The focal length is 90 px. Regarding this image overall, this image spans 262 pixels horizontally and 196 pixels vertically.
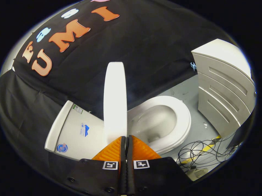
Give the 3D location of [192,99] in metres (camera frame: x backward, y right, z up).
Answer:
(-0.741, 0.623, -0.012)

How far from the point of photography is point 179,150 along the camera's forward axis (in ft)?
1.561

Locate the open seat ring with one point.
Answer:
(183,120)

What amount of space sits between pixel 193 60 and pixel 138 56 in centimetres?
71.9

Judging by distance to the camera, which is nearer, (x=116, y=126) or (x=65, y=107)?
(x=116, y=126)

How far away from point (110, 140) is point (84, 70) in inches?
33.73

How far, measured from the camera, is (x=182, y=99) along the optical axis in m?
0.824

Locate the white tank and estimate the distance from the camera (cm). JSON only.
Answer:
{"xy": [77, 133], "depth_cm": 35.2}

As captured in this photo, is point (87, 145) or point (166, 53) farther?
point (166, 53)

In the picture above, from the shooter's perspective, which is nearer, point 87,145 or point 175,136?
point 175,136

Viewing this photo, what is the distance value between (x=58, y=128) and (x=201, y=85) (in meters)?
0.792

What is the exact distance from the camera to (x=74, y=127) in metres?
0.363

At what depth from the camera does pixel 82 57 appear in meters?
0.678

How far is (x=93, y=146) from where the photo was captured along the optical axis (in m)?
0.363

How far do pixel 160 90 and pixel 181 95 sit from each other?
25.3 centimetres

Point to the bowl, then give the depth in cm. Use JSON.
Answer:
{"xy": [159, 122], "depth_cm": 50.1}

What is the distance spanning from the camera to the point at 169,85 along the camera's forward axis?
0.961 m

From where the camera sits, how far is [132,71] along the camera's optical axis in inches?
33.16

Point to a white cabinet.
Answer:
(224, 89)

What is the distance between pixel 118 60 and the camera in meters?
0.763

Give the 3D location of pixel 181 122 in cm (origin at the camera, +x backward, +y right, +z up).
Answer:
(-31.9, 21.4, -11.6)

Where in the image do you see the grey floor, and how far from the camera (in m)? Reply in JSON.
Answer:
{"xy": [189, 92], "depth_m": 0.823}
